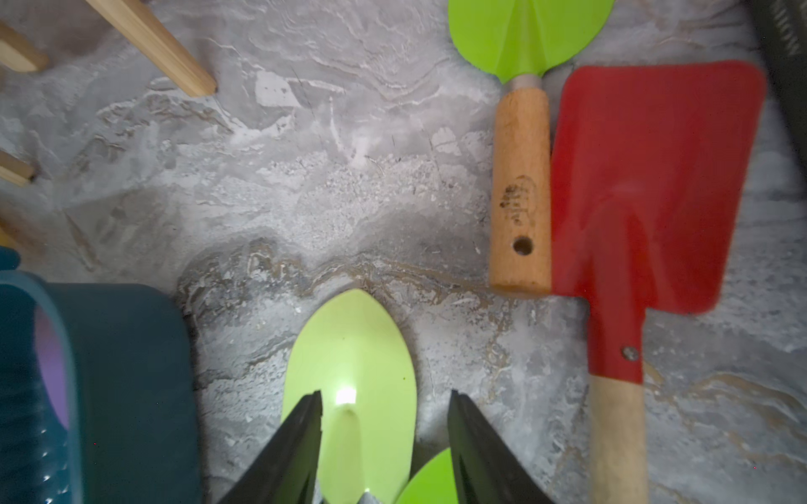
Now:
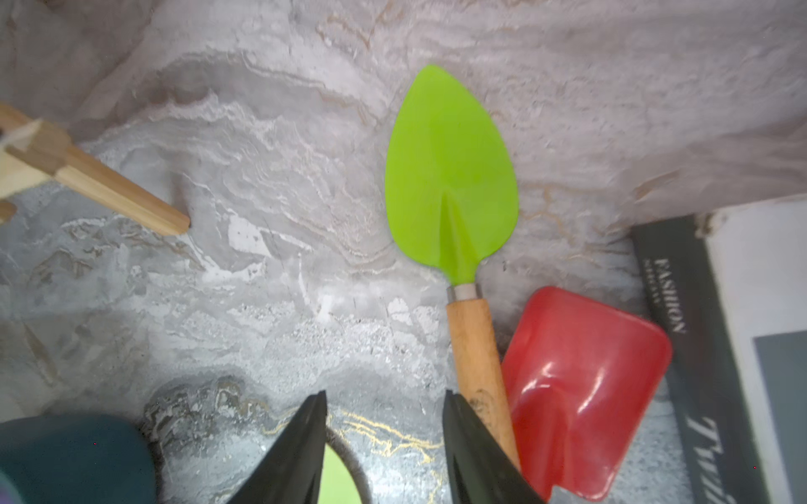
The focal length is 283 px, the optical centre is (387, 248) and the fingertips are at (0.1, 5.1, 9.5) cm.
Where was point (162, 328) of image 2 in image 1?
[193, 198]
